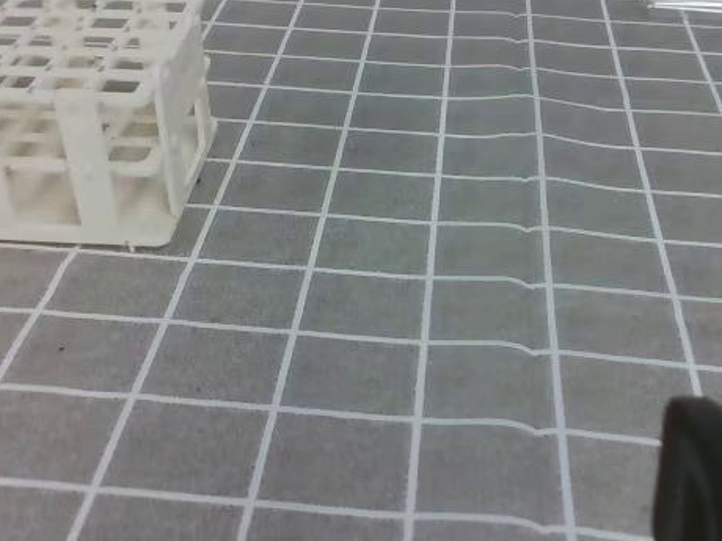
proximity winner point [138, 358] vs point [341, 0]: point [138, 358]
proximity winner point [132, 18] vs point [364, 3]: point [132, 18]
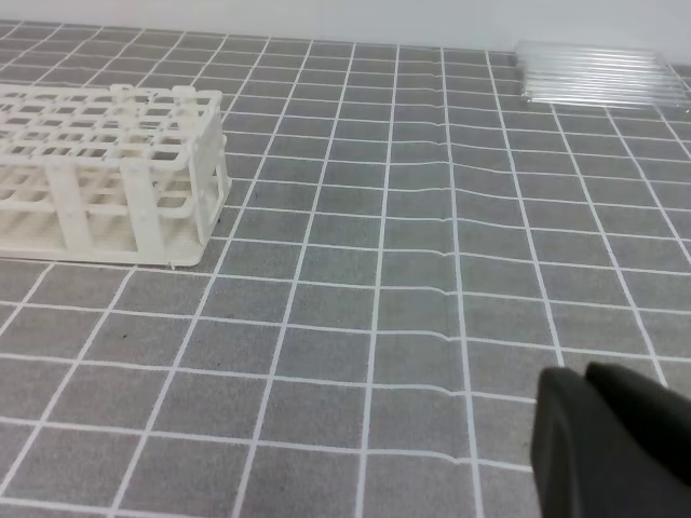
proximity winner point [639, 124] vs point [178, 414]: point [178, 414]
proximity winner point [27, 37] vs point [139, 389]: point [139, 389]
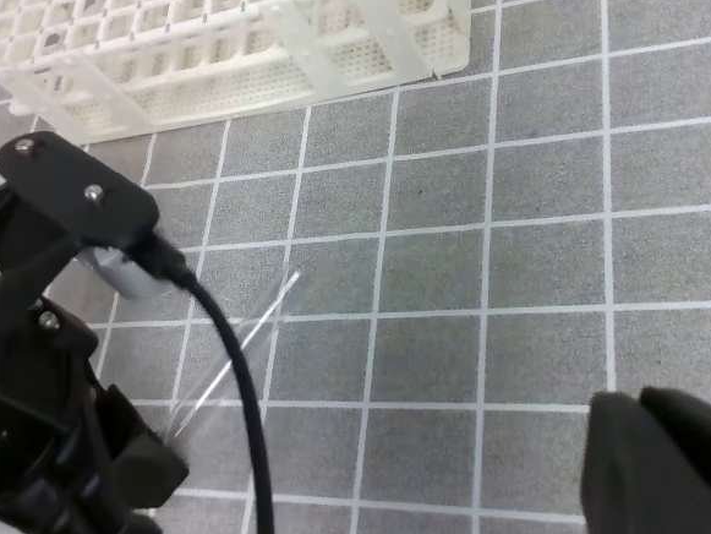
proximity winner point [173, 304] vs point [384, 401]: point [384, 401]
